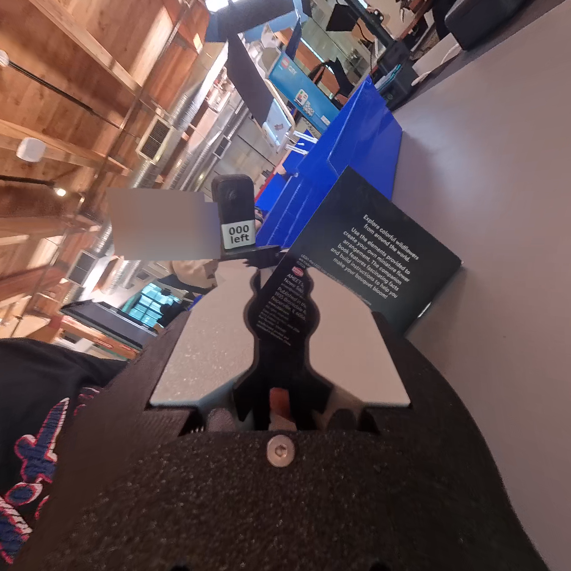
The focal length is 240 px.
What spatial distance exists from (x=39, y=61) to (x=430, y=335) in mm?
4289

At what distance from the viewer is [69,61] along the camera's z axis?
9.060ft

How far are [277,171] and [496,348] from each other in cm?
169.4

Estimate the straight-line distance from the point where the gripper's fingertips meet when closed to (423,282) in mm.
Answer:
94

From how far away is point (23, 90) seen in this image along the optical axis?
254.6 cm

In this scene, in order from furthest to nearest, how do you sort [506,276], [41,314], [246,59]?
[41,314], [246,59], [506,276]

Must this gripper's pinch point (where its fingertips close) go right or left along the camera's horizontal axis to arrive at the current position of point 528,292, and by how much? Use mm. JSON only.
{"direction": "right", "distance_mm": 126}

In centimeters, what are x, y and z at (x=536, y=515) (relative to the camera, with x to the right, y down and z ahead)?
(8.7, 8.0, 8.3)

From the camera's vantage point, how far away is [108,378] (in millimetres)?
322

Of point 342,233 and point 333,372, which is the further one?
point 342,233

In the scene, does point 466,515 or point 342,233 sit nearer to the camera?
point 466,515

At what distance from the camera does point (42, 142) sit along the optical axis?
262.5 centimetres

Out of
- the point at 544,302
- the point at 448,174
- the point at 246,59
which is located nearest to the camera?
the point at 544,302

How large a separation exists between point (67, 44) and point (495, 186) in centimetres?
439.0

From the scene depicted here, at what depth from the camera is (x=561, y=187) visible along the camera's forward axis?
0.139 metres

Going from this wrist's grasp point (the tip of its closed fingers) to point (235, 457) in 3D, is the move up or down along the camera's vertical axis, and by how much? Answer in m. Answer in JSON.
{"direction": "down", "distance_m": 0.043}

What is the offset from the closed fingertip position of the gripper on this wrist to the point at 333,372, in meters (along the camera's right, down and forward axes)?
(0.016, 0.034, -0.074)

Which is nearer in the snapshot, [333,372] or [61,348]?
[333,372]

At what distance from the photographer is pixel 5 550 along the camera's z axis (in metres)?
0.160

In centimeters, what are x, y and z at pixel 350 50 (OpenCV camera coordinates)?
(126.9, -459.7, 467.9)

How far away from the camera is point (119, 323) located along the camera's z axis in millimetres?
992

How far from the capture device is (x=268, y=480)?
0.046 meters

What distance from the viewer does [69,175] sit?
3.723 meters

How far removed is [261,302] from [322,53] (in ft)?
21.558

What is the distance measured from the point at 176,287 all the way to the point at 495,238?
47.54 inches

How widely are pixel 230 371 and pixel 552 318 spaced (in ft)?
0.471

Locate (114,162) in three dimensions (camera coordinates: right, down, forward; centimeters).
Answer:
(-292.8, -210.2, 410.6)
